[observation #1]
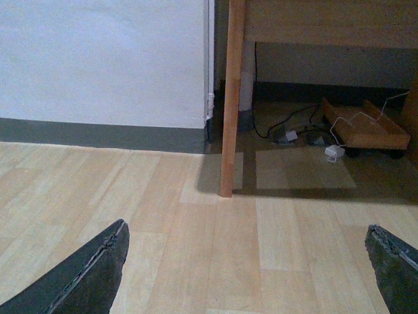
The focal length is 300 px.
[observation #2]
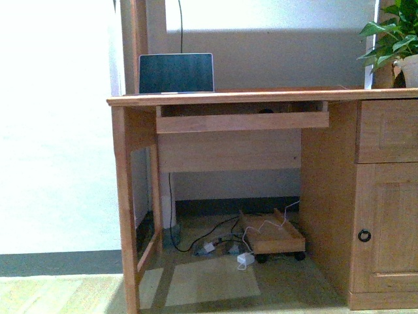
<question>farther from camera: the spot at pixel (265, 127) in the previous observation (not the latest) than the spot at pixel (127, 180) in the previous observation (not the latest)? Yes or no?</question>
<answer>Yes.</answer>
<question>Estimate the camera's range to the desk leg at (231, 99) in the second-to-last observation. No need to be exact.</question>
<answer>0.83 m.</answer>
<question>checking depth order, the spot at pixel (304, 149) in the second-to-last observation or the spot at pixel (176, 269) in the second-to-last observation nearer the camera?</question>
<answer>The spot at pixel (176, 269) in the second-to-last observation.</answer>
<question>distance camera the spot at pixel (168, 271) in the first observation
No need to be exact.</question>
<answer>0.72 m.</answer>
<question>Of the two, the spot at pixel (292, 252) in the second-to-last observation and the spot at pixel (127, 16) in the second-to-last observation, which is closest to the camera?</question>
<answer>The spot at pixel (292, 252) in the second-to-last observation.</answer>
